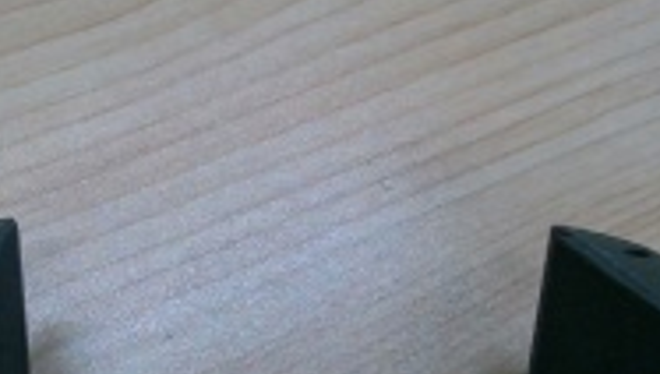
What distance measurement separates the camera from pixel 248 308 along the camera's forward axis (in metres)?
0.116

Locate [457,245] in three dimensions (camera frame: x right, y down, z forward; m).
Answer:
(0.019, 0.009, 0.121)

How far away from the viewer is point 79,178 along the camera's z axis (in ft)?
0.385

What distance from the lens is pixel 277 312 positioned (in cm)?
11.6

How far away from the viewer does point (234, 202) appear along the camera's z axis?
0.119 meters

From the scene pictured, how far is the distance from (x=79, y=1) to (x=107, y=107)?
0.025 metres

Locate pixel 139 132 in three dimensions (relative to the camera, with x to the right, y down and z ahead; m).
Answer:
(-0.031, -0.009, 0.123)

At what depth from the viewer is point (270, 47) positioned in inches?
5.38

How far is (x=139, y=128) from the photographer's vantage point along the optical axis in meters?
0.124

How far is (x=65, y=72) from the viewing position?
12.8cm

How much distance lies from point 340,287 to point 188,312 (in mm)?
24

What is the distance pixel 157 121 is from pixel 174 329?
0.035 meters

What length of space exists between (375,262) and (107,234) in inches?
1.65

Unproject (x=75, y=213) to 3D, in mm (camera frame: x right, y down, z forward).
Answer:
(-39, 4, 114)

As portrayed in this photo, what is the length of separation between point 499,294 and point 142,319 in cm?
5.5

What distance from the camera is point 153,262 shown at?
0.115m

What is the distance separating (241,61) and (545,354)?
69mm

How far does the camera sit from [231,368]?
0.109m
